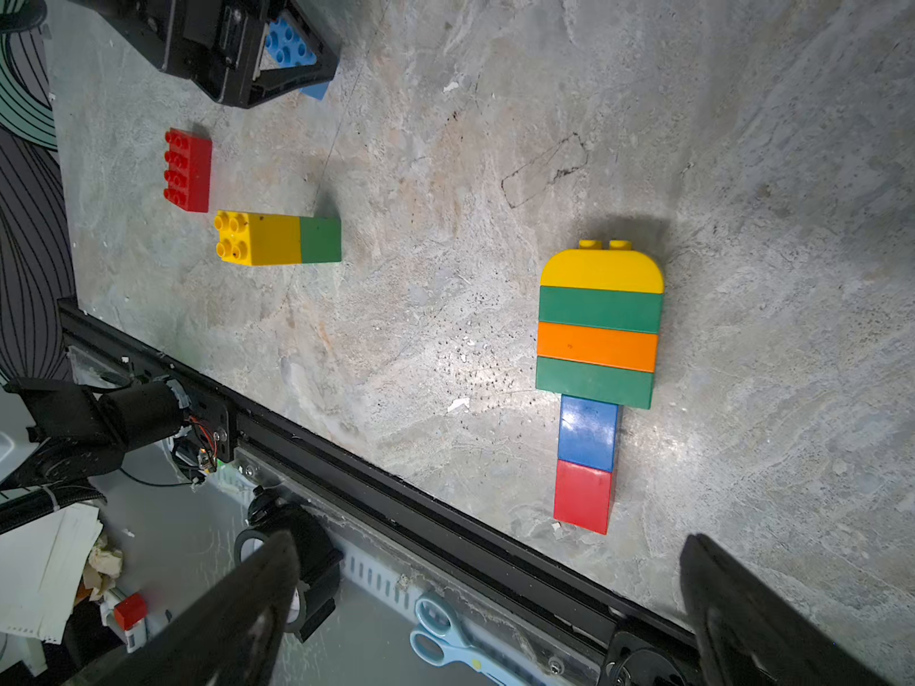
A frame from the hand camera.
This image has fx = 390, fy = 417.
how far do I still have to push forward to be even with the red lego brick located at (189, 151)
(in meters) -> The gripper's remaining advance to be level with the red lego brick located at (189, 151) is 0.32 meters.
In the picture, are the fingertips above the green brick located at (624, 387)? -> No.
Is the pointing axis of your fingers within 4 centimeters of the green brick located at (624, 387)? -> no
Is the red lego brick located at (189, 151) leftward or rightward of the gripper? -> To center on the red lego brick located at (189, 151), the arm must translate left.
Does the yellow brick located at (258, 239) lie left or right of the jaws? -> To grasp the yellow brick located at (258, 239), the jaws have to slide left.
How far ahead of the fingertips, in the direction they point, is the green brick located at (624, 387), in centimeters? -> The along-axis distance from the fingertips to the green brick located at (624, 387) works out to 11 centimeters.
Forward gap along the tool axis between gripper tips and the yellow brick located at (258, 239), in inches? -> The approach depth from the fingertips to the yellow brick located at (258, 239) is about 8 inches.
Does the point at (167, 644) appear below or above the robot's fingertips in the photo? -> In the photo, the point at (167, 644) is below the robot's fingertips.
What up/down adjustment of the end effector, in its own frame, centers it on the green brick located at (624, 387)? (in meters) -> The TCP, moving up or down in the gripper's frame to center on the green brick located at (624, 387), needs to go 0.03 meters down.
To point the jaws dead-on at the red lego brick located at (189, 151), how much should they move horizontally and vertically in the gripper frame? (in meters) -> Aligning the claw with the red lego brick located at (189, 151) in the gripper's frame takes 0.27 meters left and 0.07 meters up.
